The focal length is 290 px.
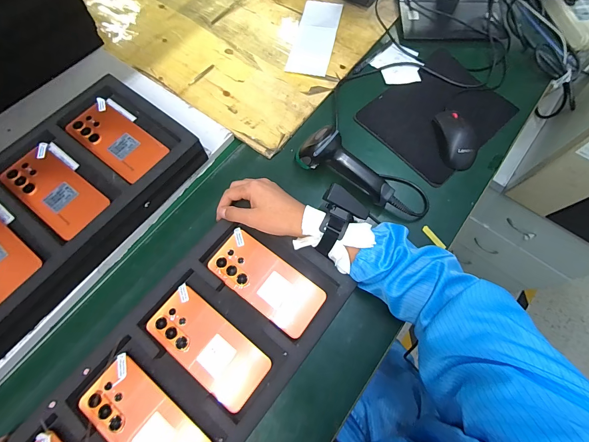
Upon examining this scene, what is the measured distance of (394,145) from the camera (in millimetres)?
538

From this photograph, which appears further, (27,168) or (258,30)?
(258,30)

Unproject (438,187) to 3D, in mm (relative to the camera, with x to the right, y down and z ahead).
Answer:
(248, -58, 505)

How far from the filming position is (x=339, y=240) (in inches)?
15.79

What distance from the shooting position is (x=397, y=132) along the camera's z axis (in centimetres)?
54.6

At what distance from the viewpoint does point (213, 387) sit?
379 mm

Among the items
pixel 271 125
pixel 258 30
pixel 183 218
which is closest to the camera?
pixel 183 218

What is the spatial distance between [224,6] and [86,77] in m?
0.327

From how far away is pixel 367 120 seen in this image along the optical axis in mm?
551

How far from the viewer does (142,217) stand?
455 mm

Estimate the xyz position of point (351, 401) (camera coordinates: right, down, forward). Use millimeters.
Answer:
(77, 246, 398)

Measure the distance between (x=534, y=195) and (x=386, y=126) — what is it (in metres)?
0.340

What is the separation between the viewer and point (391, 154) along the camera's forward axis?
20.97 inches

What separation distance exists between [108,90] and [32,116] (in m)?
0.181

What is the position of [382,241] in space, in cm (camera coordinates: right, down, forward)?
(11.9, 2.7, 39.7)

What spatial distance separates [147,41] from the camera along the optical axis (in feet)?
2.056

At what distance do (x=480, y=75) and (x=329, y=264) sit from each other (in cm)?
51.9

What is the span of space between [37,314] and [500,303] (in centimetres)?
59.3

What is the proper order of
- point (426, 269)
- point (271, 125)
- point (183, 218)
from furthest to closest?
point (271, 125) → point (183, 218) → point (426, 269)

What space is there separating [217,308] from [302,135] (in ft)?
1.073

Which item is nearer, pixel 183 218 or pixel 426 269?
pixel 426 269

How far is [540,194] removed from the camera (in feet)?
1.911

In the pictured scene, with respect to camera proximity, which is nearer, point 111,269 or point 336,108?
point 111,269
